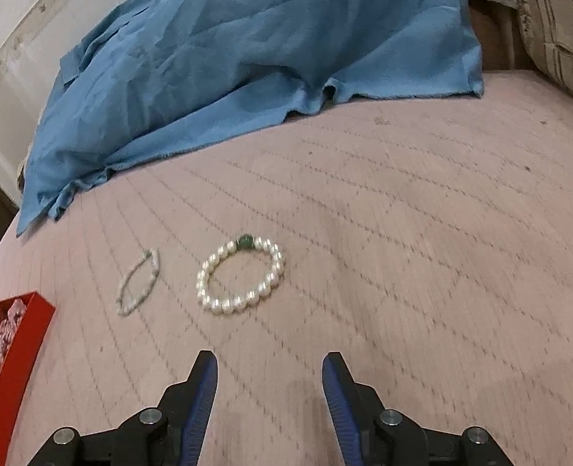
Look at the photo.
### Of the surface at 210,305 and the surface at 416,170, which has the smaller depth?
It looks like the surface at 210,305 is nearer.

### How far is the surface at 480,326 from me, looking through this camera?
I'd say 133 millimeters.

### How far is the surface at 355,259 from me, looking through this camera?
Approximately 195 millimeters.

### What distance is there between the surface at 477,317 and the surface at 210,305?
About 173 millimeters, straight-line.

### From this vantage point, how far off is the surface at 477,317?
That's 138 millimeters.

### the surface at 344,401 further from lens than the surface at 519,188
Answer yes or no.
No.

